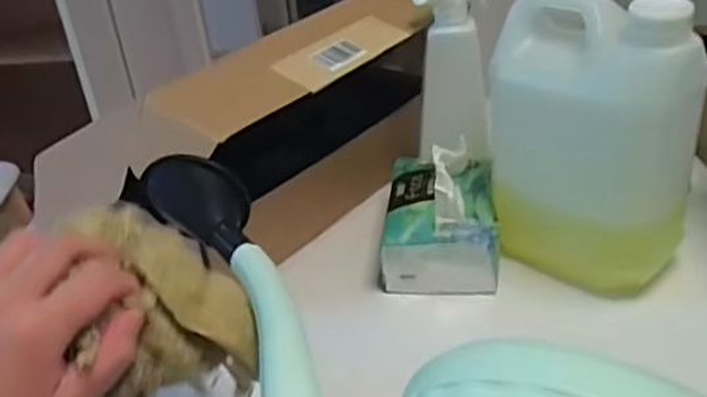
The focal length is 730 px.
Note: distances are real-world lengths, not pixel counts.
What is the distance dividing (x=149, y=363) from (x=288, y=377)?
3.26 inches

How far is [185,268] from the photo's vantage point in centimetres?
42.9

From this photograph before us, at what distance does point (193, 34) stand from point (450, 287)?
6.446 ft

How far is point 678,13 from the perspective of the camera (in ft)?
1.674

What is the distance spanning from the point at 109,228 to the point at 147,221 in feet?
0.109

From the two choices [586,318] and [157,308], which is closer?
[157,308]

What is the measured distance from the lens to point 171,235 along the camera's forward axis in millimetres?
452

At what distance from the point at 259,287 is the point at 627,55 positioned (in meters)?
0.317

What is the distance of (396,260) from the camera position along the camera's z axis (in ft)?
2.081

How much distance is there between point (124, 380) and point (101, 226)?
3.73 inches

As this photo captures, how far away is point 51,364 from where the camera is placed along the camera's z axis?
1.192ft

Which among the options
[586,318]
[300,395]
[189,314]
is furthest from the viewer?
[586,318]

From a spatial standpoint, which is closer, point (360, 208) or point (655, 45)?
point (655, 45)

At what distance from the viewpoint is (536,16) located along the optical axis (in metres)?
0.587

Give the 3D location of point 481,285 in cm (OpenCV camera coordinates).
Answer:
(11.0, 7.5, 62.8)

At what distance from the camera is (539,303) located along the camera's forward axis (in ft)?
2.054

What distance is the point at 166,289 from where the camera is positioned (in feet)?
1.346

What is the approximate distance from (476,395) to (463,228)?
0.969 feet

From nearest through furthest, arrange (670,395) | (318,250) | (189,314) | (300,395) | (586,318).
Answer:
(670,395), (300,395), (189,314), (586,318), (318,250)

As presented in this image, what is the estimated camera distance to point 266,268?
42.9 centimetres

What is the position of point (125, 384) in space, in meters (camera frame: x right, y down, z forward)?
(-0.124, 0.101, 0.395)

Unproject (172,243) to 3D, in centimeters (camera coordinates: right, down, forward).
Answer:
(-11.0, 2.8, 44.3)

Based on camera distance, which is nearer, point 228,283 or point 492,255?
point 228,283
